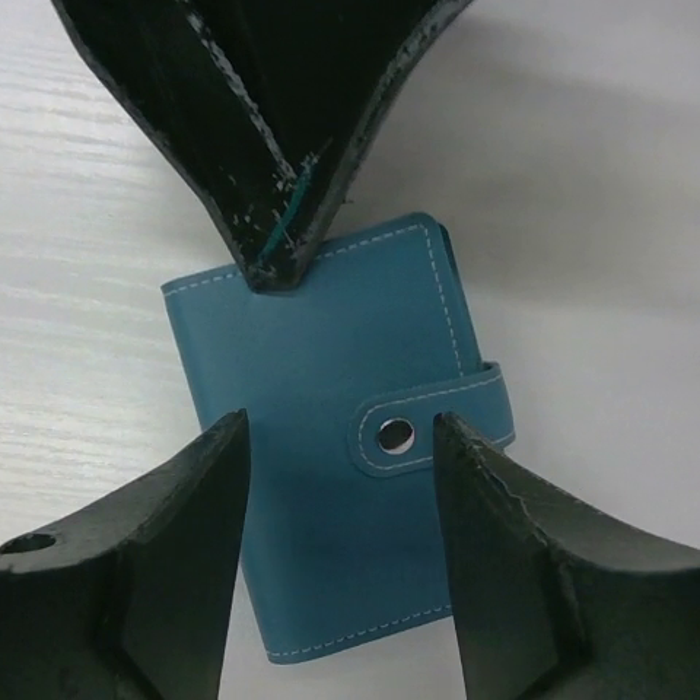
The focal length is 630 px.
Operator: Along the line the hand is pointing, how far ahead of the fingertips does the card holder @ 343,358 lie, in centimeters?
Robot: Roughly 1.8 centimeters.
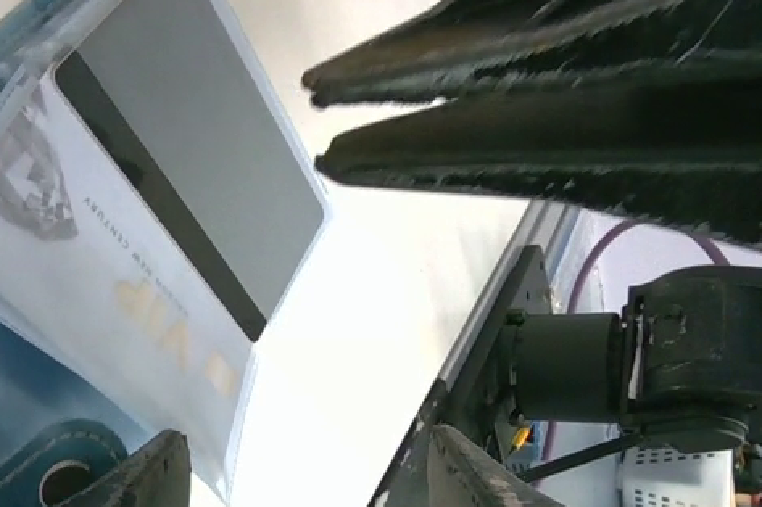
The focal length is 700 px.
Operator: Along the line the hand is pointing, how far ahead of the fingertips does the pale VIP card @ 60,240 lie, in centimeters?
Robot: Roughly 2.4 centimeters.
